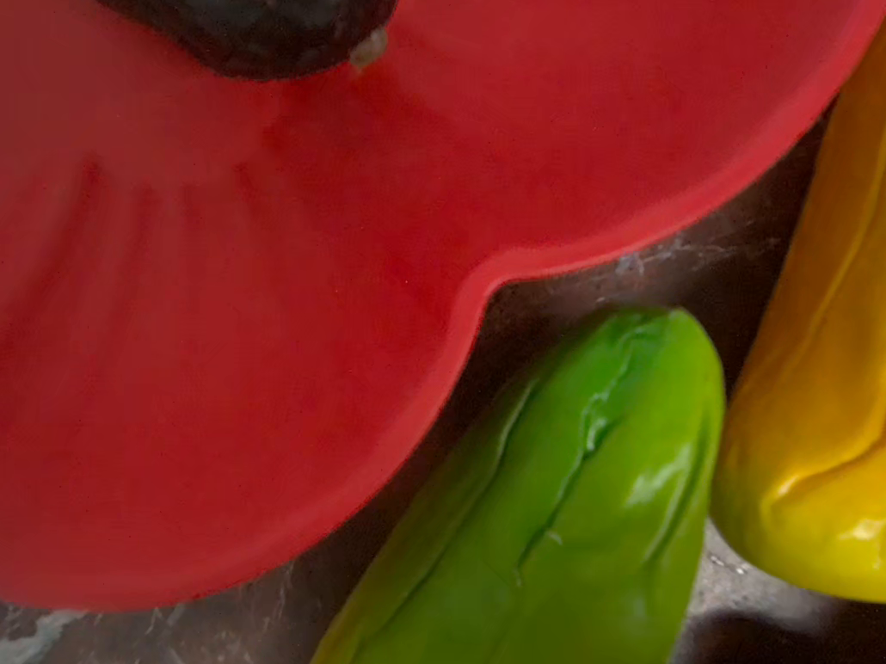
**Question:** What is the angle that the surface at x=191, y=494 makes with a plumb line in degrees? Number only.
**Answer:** 50

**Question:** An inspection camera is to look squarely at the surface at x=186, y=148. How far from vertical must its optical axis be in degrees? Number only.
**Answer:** 2

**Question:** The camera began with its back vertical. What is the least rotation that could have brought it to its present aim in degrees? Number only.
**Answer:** 88

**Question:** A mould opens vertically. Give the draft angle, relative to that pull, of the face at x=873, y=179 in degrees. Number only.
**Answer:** 22

